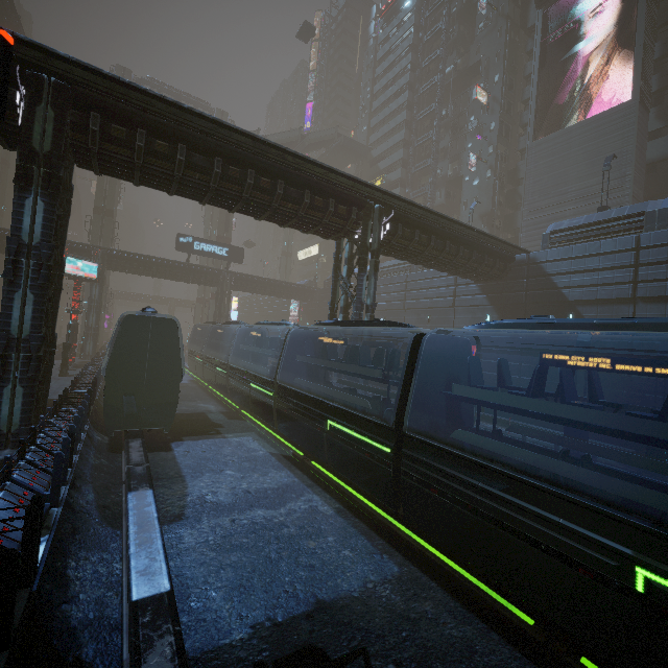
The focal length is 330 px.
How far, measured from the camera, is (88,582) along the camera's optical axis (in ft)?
21.5

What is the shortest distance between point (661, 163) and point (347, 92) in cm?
6583

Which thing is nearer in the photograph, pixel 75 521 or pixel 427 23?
pixel 75 521

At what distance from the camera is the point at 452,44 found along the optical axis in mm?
48250

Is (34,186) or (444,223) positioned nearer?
(34,186)

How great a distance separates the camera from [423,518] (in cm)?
805

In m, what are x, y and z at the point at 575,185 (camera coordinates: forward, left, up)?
(31.70, -22.94, 14.12)

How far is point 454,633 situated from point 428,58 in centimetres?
6454

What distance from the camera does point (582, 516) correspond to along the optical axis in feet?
17.3

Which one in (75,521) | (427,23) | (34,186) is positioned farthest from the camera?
(427,23)

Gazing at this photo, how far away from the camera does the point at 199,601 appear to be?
264 inches

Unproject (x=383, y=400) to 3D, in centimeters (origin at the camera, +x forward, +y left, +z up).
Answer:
(1204, -179, -239)

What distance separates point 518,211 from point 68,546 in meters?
46.3

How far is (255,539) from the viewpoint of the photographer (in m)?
8.92

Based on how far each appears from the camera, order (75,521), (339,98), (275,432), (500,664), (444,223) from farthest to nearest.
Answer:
(339,98) > (444,223) > (275,432) > (75,521) > (500,664)

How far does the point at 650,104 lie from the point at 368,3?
74.4 meters

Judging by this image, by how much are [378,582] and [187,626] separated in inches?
159

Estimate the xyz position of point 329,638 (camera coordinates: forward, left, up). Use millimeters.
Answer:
(6145, 86, -5597)

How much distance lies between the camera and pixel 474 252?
72.3 feet

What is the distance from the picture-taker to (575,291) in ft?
69.1

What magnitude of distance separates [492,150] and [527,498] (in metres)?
46.5

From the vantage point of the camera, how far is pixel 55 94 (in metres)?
10.9
